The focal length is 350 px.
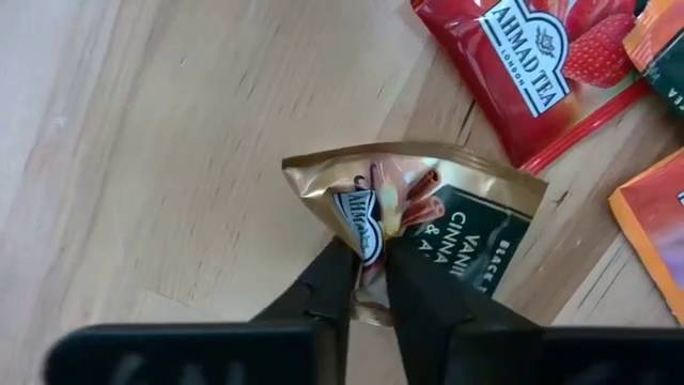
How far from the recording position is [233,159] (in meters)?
0.095

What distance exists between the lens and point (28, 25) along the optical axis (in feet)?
0.275

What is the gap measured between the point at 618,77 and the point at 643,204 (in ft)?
0.132

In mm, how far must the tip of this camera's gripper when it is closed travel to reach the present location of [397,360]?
39

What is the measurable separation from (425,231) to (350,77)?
0.154 ft

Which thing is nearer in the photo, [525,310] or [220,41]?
[220,41]

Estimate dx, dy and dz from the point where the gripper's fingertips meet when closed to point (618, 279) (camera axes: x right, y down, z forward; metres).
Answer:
(0.079, 0.008, 0.002)

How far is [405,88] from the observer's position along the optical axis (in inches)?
3.61

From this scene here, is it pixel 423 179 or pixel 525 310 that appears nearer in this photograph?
pixel 423 179

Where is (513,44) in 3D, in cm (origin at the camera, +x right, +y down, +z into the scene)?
(4.3, -3.8, 8.6)

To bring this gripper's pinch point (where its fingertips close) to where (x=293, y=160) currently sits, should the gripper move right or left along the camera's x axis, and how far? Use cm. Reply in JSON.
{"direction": "left", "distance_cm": 2.4}

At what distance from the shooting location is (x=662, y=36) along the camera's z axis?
85 mm

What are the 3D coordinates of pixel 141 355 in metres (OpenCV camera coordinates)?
(-0.021, 0.016, 0.035)

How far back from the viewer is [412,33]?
8.8cm

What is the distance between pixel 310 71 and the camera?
90mm

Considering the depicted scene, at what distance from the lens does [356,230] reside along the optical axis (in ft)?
0.305

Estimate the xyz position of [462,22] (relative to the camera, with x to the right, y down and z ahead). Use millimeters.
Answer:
(29, -42, 85)

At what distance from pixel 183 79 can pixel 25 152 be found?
0.048m

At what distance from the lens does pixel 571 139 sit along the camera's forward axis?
95 millimetres

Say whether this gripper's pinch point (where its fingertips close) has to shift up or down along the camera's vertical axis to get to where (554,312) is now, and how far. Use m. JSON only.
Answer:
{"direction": "down", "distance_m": 0.020}

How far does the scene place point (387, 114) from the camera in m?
0.094

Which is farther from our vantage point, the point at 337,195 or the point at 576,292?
the point at 576,292

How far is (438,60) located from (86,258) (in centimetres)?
11.6

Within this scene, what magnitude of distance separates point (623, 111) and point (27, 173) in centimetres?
16.6

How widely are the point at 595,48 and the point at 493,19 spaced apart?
2.8cm
